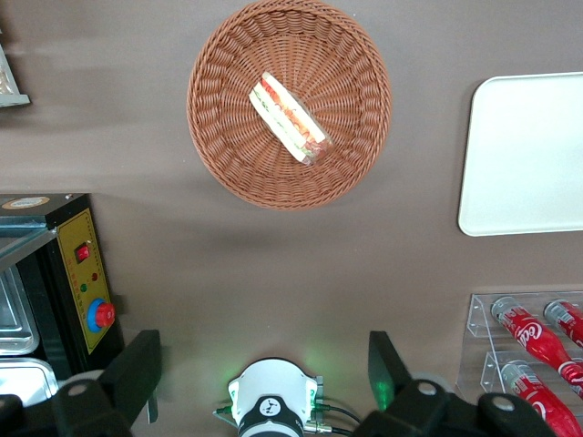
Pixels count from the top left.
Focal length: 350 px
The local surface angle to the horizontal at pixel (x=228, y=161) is 54 degrees.
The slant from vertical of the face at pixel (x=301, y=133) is 55 degrees.
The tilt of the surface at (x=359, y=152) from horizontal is 58 degrees.
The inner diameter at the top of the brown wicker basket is 27.3 cm.
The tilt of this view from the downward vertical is 20 degrees.
